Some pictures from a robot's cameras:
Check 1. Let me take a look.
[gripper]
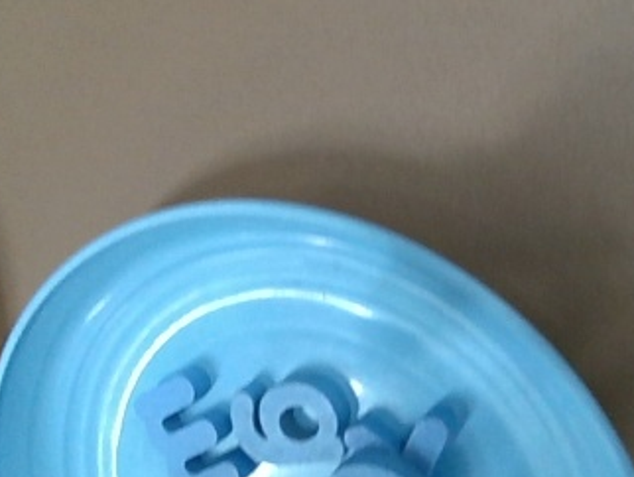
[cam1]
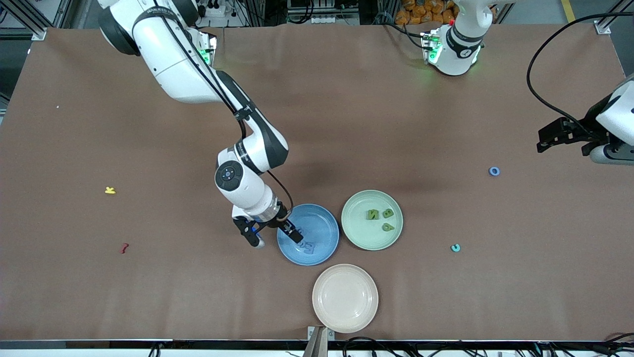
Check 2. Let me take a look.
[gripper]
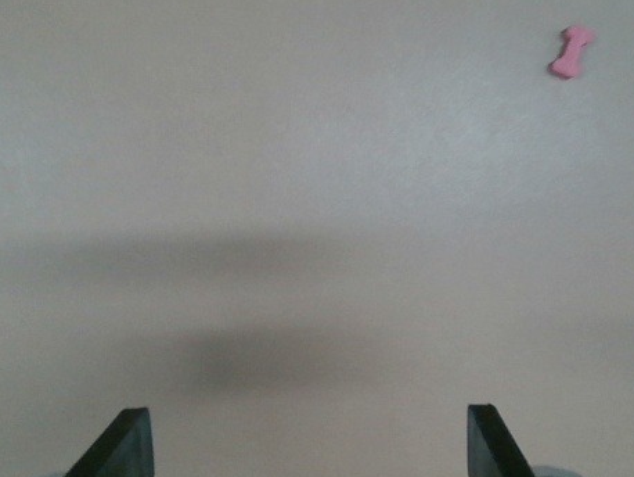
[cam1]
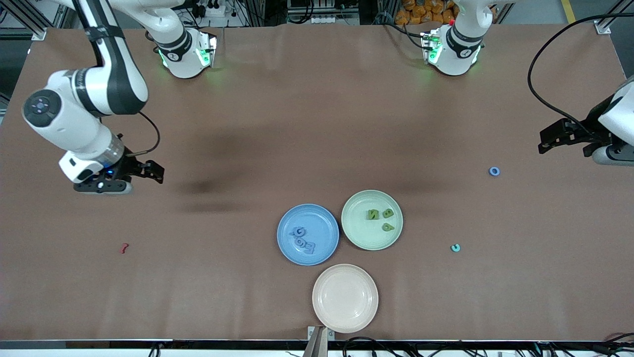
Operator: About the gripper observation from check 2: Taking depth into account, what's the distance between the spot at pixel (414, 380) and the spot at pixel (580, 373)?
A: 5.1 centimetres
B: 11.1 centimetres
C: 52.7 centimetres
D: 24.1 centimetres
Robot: B
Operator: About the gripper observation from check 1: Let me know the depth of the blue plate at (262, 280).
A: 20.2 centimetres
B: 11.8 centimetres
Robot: A
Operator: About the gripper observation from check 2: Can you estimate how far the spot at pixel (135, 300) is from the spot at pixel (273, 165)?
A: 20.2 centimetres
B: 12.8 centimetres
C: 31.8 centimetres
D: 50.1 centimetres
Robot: B
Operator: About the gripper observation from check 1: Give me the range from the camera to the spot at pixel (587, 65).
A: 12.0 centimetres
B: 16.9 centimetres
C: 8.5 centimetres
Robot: B
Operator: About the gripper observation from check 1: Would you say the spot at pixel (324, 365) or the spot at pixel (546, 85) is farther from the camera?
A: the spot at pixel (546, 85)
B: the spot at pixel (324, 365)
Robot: B
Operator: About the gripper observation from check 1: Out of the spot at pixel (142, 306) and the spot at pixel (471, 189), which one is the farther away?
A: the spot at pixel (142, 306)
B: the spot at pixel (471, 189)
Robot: A
